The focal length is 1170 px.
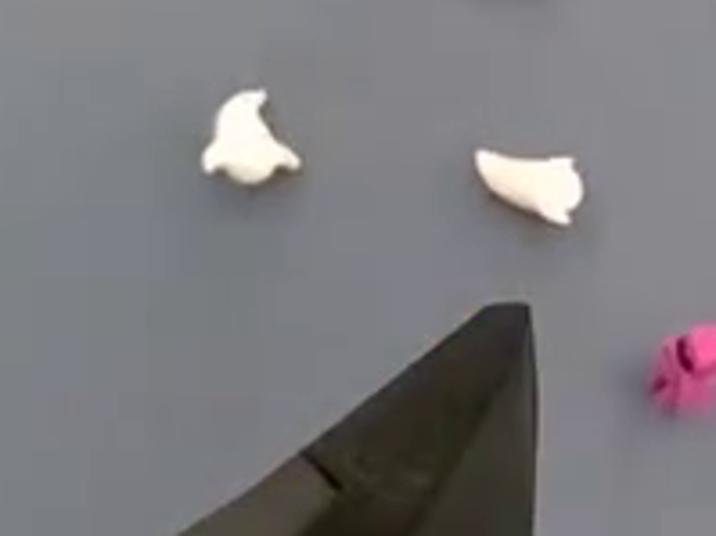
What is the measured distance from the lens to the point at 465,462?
0.075 meters

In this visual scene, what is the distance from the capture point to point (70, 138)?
1.085ft

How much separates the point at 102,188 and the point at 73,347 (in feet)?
0.144

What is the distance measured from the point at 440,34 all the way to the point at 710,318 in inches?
4.62

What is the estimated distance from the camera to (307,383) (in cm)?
30.4

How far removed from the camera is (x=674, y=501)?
0.295 m

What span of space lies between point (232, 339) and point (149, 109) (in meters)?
0.072

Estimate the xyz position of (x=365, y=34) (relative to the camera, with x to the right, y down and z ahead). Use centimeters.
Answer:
(0.3, -7.0, 35.1)

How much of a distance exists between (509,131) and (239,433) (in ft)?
0.374

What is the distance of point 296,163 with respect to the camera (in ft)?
1.071

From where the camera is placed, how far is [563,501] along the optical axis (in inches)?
11.58

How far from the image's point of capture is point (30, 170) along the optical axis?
1.069ft

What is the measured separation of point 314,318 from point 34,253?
7.1cm

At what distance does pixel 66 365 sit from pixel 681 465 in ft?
0.506

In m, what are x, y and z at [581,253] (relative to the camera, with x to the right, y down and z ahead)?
(0.063, -0.004, 0.323)

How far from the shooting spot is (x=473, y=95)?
34.4 centimetres

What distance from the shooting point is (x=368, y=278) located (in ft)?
1.041

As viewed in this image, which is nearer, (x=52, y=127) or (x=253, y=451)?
(x=253, y=451)

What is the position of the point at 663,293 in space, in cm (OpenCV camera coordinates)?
(8.5, 0.7, 32.0)
